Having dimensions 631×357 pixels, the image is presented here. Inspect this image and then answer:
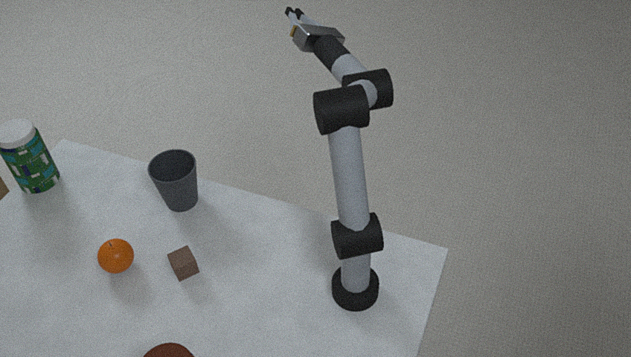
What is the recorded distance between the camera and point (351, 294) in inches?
36.56

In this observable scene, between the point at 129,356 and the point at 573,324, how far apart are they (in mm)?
1266

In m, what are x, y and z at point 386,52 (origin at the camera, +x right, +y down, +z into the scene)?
(0.318, -0.565, 2.594)

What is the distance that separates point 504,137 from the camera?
218.6 cm

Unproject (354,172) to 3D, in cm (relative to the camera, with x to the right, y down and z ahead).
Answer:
(5.4, -0.9, 80.1)

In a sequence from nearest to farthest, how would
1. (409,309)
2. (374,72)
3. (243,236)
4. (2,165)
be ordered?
1. (374,72)
2. (409,309)
3. (243,236)
4. (2,165)

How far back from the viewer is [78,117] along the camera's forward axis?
7.718 ft

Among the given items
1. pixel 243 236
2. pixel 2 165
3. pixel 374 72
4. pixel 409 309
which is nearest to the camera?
pixel 374 72

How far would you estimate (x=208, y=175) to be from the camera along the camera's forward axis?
210.0cm

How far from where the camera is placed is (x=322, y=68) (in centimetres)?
252.5

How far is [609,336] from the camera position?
63.49 inches

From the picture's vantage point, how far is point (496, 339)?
1.618m

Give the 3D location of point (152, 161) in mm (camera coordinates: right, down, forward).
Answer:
(-302, -31, 1069)

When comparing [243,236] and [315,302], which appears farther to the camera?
[243,236]

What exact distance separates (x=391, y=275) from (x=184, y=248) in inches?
14.08

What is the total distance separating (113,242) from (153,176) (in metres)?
0.145

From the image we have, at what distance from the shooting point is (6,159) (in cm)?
108.2

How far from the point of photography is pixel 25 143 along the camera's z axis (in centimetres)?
106.8

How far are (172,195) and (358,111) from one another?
1.480 feet

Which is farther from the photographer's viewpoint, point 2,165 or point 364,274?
point 2,165

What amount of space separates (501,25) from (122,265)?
227.5 centimetres

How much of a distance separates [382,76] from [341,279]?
1.078ft
